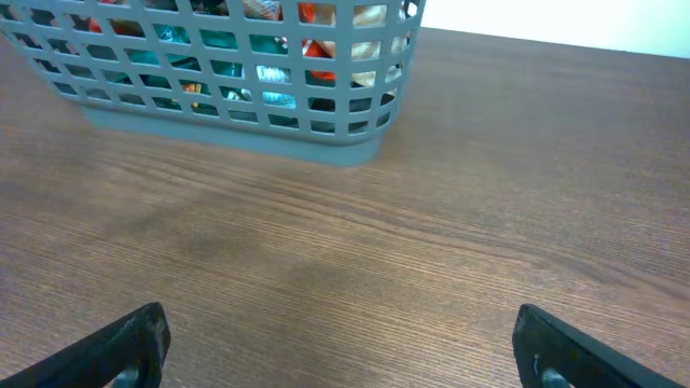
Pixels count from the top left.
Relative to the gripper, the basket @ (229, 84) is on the left.
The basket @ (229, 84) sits 11 inches from the camera.
